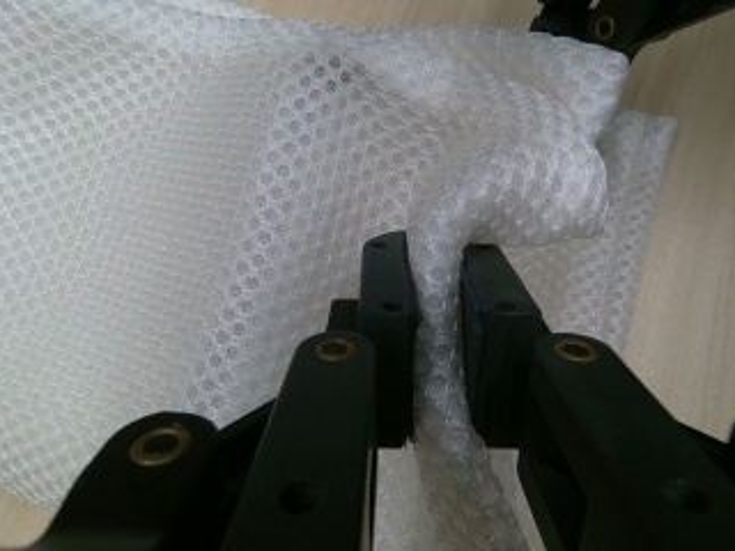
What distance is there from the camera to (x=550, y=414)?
66 millimetres

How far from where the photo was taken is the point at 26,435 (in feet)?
0.485

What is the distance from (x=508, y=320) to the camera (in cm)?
7.8

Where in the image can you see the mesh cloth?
(136,173)

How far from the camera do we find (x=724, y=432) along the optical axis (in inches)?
5.00

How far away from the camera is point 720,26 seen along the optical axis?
0.162m

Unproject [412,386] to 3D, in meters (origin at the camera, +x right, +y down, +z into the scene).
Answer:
(0.008, 0.019, 0.085)

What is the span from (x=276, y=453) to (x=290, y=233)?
69mm

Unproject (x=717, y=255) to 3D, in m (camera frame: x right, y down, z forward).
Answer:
(0.103, -0.006, 0.140)

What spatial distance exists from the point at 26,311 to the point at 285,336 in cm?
9.0

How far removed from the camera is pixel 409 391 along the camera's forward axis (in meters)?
0.084

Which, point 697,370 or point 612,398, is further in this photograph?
point 697,370

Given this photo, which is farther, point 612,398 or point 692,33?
point 692,33

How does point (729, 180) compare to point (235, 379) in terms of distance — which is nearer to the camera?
point (235, 379)

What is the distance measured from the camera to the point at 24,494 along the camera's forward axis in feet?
0.486

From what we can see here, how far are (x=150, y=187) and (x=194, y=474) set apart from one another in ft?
0.383

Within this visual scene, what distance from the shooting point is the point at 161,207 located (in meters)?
0.149

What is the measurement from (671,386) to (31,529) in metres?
0.186
